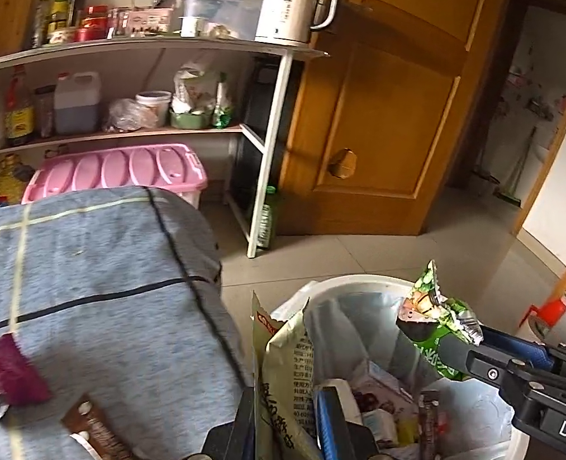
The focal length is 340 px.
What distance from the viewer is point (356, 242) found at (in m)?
1.463

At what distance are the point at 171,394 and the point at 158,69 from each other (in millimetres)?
1269

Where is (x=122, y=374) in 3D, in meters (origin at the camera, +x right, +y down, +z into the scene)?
(-0.108, 0.091, 0.195)

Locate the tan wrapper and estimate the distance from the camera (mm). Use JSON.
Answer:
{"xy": [288, 403], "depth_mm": 101}

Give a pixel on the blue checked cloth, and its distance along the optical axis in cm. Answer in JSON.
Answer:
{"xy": [84, 275], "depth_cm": 26.8}

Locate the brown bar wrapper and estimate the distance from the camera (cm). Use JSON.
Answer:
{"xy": [104, 440], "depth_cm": 14.7}

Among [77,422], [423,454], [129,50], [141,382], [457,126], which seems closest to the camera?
[77,422]

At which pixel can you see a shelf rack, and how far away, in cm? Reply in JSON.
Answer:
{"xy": [129, 57], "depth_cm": 107.3}

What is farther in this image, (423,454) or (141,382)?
(423,454)

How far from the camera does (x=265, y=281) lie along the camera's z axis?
1.129 meters

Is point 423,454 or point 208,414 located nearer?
point 208,414

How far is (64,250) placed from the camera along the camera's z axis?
0.968 feet

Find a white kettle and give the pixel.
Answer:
(291,9)

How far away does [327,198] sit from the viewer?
1.352 meters

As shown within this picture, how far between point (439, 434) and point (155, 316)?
294 millimetres

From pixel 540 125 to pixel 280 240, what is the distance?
3.267 metres

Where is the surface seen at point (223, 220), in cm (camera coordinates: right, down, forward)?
(-24.3, -4.3, 139.6)

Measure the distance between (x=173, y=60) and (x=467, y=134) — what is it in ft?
7.493

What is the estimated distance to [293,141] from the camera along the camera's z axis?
1190 mm

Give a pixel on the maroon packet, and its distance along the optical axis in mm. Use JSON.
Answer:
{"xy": [0, 378], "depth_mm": 139}

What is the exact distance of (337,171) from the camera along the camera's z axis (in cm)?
130.5

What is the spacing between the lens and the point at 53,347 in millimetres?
200

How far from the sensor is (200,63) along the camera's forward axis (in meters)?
0.974
